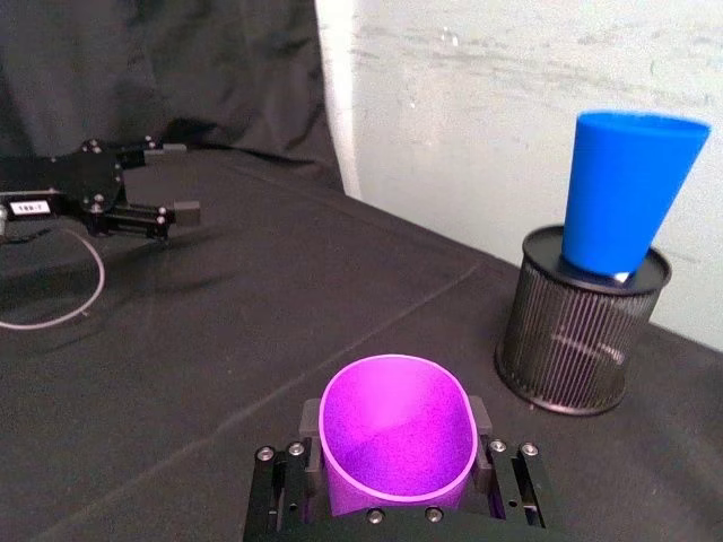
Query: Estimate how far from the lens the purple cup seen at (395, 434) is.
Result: 173 millimetres
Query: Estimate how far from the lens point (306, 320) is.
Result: 373 millimetres
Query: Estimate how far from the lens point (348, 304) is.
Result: 396 millimetres
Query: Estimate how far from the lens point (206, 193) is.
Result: 620 millimetres
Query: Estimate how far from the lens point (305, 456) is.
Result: 140 millimetres
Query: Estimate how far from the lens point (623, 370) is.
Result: 280 millimetres
